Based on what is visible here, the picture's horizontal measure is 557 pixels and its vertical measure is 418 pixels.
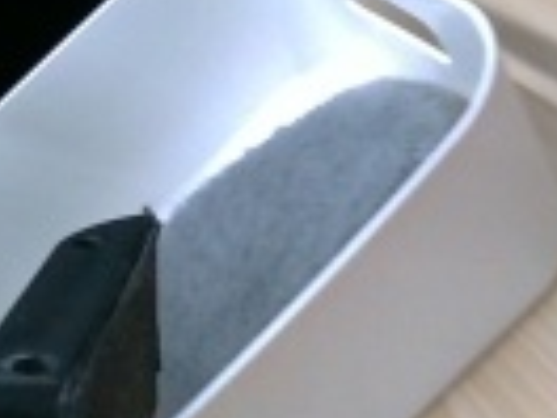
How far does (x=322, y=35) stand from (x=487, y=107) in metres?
0.175

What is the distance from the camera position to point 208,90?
0.416 meters

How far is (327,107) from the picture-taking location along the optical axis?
1.100 feet

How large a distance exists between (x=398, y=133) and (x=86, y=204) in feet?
0.558

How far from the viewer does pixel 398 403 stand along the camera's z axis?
0.287m

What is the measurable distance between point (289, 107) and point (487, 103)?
7.60 inches

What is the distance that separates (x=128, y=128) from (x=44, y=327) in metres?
0.338

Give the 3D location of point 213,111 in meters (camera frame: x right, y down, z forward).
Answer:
(-0.030, -0.044, 0.421)

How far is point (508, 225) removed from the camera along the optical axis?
269mm

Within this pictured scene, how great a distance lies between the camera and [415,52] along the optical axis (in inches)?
13.14

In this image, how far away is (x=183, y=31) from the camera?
39.7cm

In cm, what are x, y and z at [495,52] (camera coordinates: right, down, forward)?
(5.8, -4.2, 24.5)

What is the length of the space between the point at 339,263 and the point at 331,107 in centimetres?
11.1

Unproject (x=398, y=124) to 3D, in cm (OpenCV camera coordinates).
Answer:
(4.0, -2.8, 30.6)

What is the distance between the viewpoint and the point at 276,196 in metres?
0.312

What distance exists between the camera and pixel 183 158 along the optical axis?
0.426 metres

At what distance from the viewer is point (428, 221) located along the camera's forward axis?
244mm

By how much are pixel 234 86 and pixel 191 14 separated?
4.1 cm
